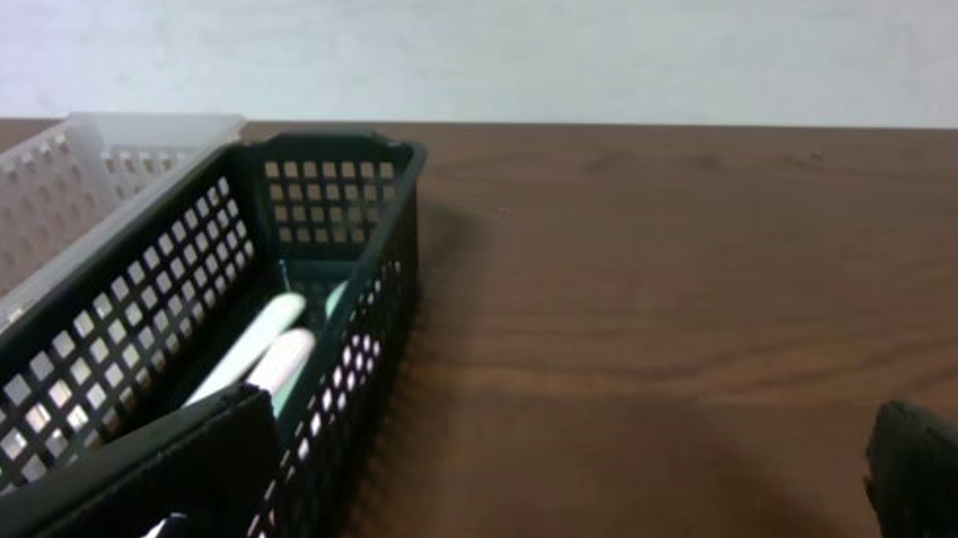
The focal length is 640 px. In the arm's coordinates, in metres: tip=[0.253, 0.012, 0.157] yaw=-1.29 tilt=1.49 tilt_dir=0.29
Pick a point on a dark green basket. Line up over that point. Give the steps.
Dark green basket: pixel (368, 253)
Going straight down, the gripper lands: below the image
Offset right in the image: about -0.099 m
Offset up in the image: about 0.183 m
Image right, in the arm's axes = (cos(yaw), sin(yaw)) = (cos(-1.29), sin(-1.29)) = (0.277, -0.961)
Image up, in the arm's axes = (-sin(yaw), cos(yaw)) = (0.961, 0.277)
Move = offset right * image right + offset up * image up = -0.099 * (0.277, -0.961) + 0.183 * (0.961, 0.277) = (0.148, 0.146) m
Goal = tip + move = (0.253, 0.012) + (0.148, 0.146) = (0.401, 0.158) m
Length of the move = sqrt(0.148^2 + 0.146^2) = 0.208 m
Lined up before moving (within 0.02 m)? 0.208 >= 0.02, so no
